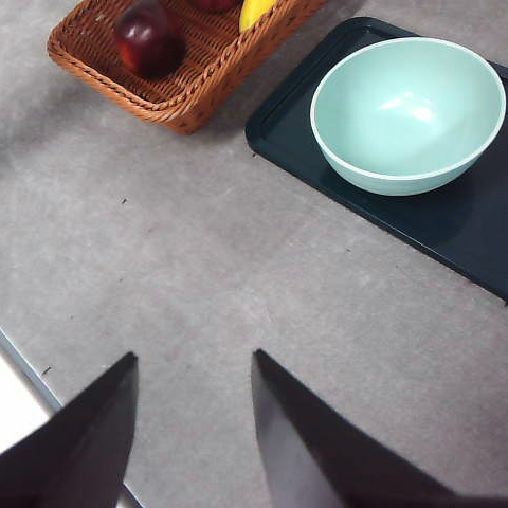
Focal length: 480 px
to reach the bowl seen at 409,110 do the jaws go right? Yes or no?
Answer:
yes
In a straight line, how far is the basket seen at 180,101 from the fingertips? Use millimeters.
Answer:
297mm
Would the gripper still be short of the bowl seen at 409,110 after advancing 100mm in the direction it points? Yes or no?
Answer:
yes
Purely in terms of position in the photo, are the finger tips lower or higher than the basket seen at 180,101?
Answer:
lower
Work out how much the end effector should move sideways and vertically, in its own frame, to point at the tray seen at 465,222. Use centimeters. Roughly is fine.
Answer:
right: 19cm, down: 3cm
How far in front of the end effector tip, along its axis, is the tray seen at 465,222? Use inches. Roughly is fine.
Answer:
8in
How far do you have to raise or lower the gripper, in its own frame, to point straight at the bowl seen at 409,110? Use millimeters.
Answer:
up: 40mm
